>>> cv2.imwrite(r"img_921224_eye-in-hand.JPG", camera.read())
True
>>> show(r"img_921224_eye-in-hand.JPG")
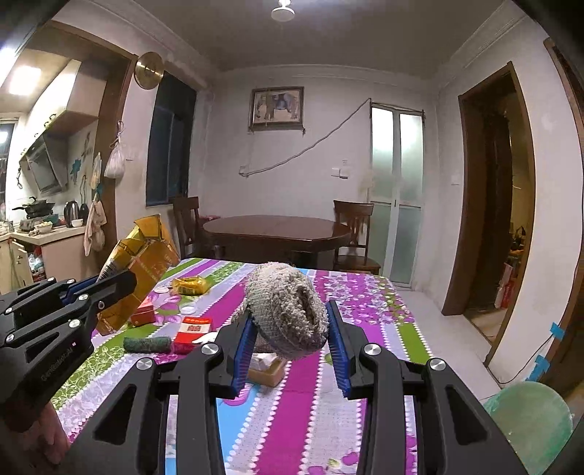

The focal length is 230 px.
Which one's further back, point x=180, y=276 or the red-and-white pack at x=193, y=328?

point x=180, y=276

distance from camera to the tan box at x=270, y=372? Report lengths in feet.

0.8

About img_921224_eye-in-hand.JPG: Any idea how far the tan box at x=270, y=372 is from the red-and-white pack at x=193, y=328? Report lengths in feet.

0.5

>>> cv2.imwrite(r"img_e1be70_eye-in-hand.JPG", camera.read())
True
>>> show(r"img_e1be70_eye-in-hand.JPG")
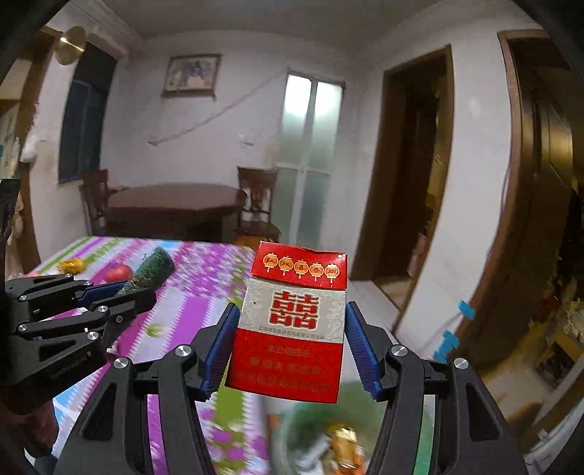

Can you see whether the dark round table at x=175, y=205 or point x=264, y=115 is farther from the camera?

point x=264, y=115

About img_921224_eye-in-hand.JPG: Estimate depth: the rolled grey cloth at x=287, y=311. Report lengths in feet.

0.3

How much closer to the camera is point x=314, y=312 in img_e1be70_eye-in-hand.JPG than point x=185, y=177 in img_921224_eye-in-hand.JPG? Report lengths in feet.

6.5

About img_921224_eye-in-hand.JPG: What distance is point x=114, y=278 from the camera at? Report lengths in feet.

0.4

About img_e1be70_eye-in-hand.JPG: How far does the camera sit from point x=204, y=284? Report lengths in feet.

1.7

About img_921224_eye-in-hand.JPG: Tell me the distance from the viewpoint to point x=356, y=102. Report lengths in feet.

6.3

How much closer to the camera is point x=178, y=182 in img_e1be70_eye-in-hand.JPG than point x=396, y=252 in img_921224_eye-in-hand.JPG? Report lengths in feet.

1.1

